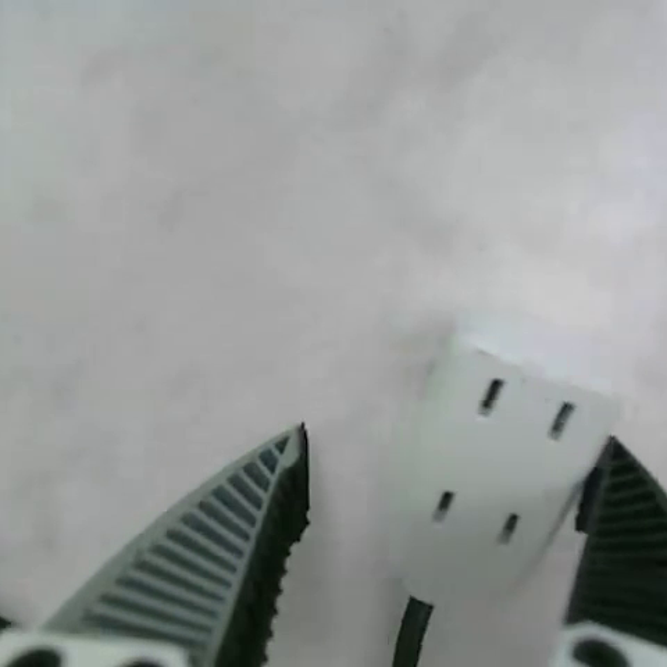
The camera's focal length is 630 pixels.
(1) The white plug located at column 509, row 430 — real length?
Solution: 5.8 cm
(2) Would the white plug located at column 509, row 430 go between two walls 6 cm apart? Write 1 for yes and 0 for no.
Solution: 1
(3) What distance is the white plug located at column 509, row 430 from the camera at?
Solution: 11.1 cm
